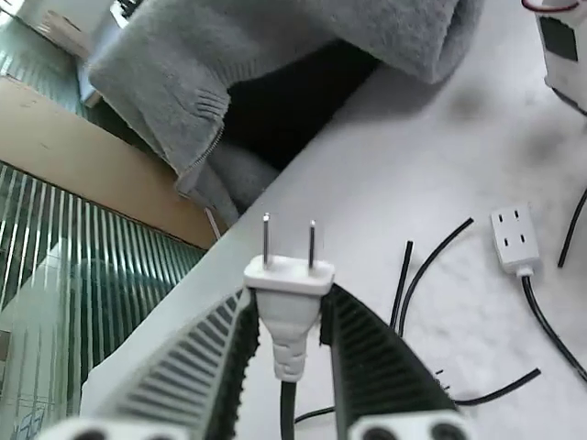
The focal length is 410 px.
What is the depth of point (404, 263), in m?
0.387
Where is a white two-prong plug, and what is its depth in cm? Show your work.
Location: (290, 286)
Opposite edges: (245, 284), (319, 308)
Size in the image = √((319 - 245)² + (308 - 284)²) = 78 px
Physical size ≈ 2.4 cm
Distance from the camera = focal length × physical size / size in the image = 410 × 2.4 / 78 = 12.6 cm
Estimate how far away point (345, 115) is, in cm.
52.1
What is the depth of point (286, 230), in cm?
50.8
